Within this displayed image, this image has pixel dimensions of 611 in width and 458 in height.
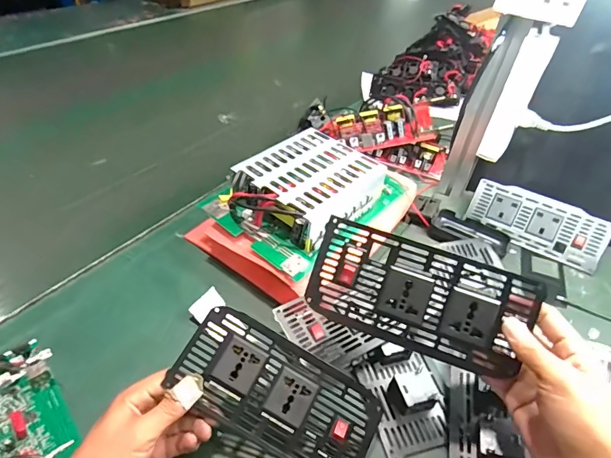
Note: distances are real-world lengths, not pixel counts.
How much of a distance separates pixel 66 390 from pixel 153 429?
0.143 m

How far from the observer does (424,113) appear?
2.432 feet

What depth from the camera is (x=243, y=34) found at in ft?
6.025

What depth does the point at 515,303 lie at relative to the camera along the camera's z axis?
0.342m

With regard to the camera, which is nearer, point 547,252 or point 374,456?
point 374,456

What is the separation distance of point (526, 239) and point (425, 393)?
0.328 m

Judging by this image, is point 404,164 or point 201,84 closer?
point 404,164

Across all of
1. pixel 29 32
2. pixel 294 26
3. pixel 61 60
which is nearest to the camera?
pixel 29 32

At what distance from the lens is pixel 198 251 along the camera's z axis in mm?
542

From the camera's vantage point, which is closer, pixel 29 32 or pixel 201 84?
pixel 29 32

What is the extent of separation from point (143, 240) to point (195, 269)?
0.316 feet

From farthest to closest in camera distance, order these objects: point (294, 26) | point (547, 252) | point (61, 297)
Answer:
1. point (294, 26)
2. point (547, 252)
3. point (61, 297)

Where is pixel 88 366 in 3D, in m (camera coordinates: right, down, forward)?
(-0.226, 0.143, 0.414)

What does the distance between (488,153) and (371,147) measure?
0.195 meters

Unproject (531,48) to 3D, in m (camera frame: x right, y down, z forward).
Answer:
(0.285, -0.228, 0.505)

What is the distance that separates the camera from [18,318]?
1.469ft

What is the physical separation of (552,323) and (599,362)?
132 mm

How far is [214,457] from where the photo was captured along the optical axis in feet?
1.206

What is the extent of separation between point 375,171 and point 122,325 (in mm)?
365

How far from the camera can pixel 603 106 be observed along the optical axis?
0.527m

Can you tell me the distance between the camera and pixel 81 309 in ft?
1.487

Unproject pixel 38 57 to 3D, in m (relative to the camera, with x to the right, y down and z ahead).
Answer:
(-0.772, -0.495, 1.148)

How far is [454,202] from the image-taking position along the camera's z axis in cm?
67.2
